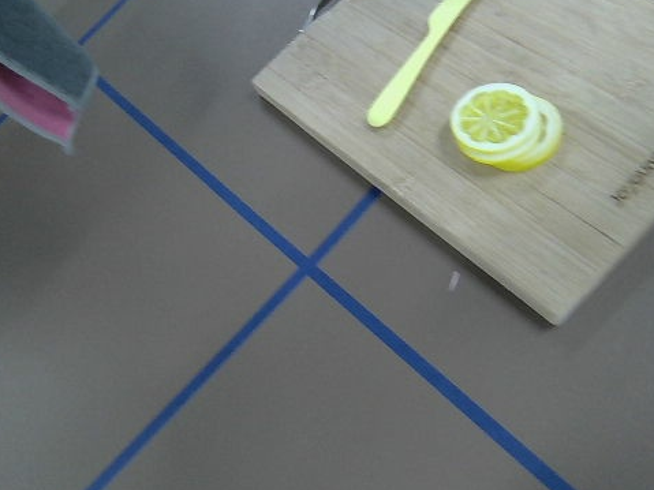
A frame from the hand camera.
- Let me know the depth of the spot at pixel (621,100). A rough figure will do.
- 45 cm.
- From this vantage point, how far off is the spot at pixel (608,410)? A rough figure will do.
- 38 cm.
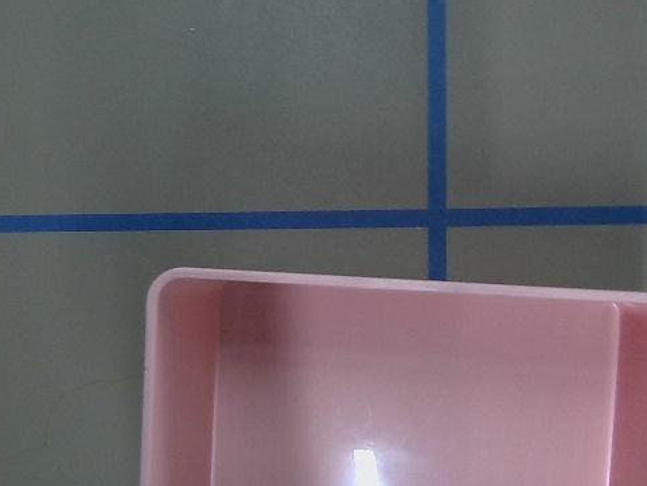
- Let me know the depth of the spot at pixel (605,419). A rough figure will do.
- 35 cm.
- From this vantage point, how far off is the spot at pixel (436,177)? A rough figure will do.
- 35 cm.
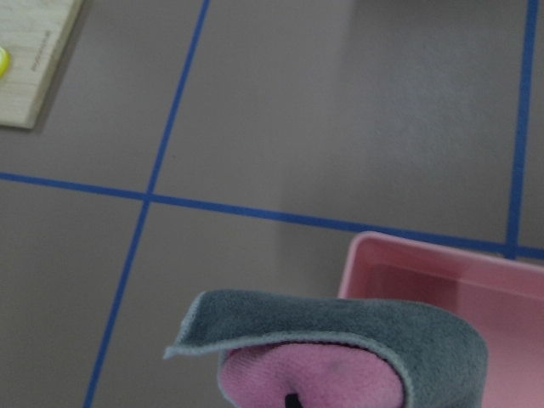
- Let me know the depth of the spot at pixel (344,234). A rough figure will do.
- 41 cm.
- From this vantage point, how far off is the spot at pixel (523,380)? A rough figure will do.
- 34 cm.
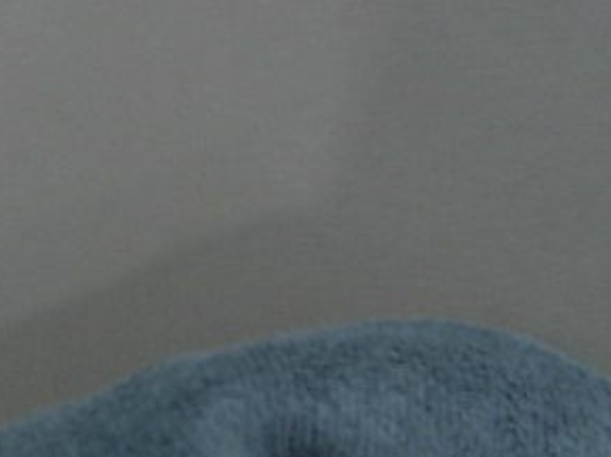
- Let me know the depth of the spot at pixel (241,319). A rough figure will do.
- 19 cm.
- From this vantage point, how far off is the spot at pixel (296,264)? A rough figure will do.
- 19 cm.
